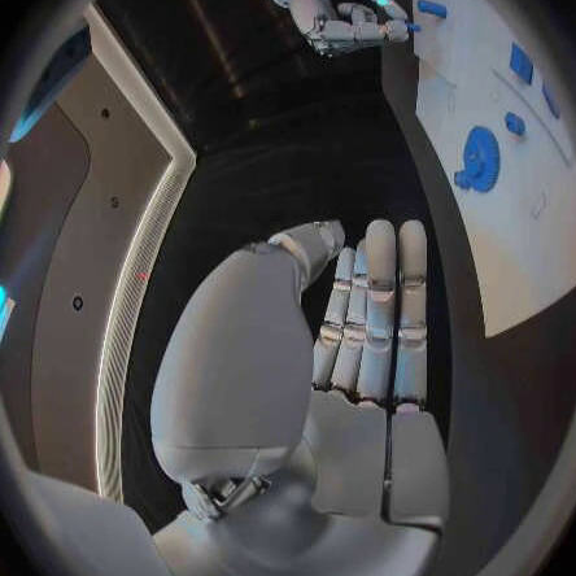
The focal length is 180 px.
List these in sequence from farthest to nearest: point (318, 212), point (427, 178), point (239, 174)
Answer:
point (239, 174), point (318, 212), point (427, 178)

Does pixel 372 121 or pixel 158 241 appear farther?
pixel 158 241

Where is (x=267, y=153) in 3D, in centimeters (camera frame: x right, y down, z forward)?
(-12.2, -63.2, 92.0)

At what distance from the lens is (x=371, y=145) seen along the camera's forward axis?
0.655 metres

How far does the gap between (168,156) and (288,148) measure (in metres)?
1.075

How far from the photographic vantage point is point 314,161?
29.96 inches

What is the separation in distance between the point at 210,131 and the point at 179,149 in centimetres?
30.9

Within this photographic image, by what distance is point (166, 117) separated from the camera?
1001mm

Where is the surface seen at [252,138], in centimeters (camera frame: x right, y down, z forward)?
(-25.3, -83.2, 104.4)

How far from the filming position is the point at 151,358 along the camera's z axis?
858mm

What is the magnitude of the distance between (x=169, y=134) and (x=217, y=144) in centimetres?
43.6

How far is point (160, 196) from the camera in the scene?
111.6 centimetres

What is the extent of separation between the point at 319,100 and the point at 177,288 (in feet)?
4.124

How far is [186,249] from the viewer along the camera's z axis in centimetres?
99.5

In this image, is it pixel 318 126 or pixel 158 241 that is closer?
pixel 318 126

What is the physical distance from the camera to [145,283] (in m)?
1.100

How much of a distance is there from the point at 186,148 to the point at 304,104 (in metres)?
1.029

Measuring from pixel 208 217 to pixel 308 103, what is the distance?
84.7 cm

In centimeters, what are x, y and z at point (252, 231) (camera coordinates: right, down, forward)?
(-16.7, -21.0, 79.5)

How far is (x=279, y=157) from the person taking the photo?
869 mm

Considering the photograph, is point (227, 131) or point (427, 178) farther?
point (227, 131)

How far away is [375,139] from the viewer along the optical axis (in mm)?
656

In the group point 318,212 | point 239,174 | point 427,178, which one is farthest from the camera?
point 239,174
